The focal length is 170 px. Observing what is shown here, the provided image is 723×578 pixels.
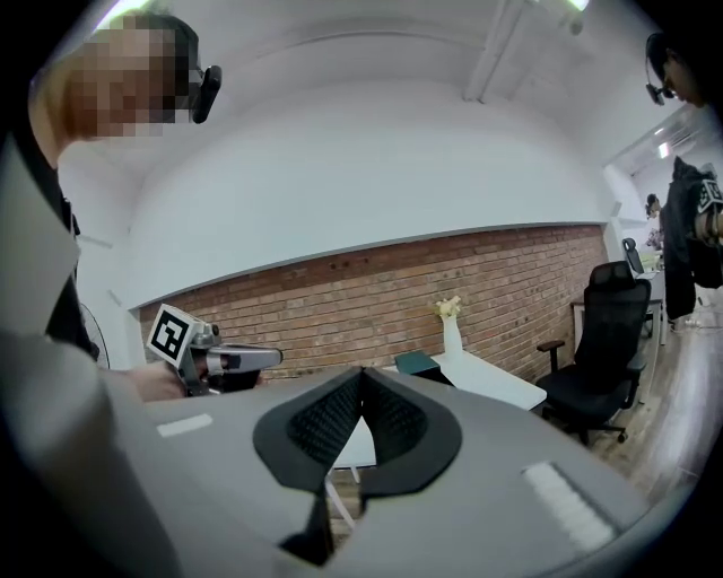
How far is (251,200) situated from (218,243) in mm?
342

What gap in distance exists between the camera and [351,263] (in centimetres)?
98.6

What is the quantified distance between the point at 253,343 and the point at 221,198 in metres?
1.02

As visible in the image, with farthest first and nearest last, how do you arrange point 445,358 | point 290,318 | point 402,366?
point 290,318 → point 445,358 → point 402,366

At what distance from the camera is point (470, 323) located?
0.93 m

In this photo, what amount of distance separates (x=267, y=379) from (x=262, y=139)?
5.661ft

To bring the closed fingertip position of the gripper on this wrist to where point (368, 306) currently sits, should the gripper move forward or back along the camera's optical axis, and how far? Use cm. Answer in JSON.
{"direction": "forward", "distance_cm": 85.2}

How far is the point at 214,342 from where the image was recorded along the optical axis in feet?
0.69

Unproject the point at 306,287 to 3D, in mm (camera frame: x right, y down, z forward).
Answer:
(-348, 17, 976)

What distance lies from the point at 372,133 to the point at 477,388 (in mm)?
1517

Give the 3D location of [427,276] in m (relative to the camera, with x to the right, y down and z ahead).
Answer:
(0.367, -0.050, 0.971)

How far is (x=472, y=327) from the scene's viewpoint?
3.054 feet

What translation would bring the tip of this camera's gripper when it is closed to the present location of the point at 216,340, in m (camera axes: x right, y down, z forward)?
(-0.235, 0.038, 0.111)

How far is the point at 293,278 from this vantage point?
98.4 centimetres

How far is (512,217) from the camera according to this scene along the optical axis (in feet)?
2.81

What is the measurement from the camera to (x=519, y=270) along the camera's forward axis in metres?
0.96

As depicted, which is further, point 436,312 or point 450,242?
point 450,242

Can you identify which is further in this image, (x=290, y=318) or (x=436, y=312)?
(x=290, y=318)

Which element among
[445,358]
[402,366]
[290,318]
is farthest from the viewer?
[290,318]

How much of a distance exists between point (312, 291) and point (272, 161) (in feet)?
3.03

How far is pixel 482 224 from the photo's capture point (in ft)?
2.80

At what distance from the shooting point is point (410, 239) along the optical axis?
2.985ft

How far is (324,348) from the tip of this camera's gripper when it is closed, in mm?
917

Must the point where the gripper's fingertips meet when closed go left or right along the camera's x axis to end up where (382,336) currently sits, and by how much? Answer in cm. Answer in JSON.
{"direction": "right", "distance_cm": 10.3}

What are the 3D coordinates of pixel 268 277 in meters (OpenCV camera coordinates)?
(-0.612, -0.046, 0.987)

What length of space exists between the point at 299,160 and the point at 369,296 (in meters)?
0.97
